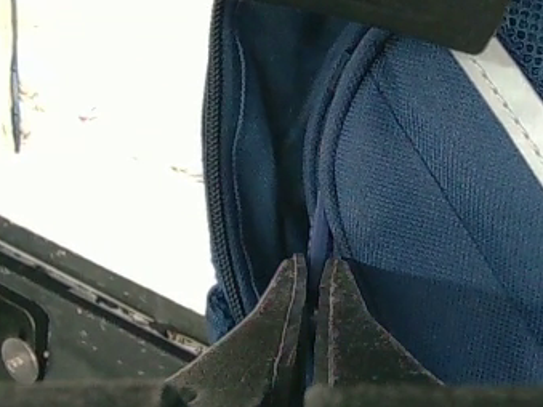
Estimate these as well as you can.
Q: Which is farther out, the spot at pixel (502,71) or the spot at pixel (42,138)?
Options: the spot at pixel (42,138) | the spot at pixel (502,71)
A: the spot at pixel (42,138)
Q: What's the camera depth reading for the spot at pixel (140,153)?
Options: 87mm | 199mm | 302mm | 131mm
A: 302mm
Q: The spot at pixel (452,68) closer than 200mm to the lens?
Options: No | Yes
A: Yes
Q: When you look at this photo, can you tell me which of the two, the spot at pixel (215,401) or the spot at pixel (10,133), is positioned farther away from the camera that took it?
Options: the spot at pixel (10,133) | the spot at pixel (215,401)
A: the spot at pixel (10,133)
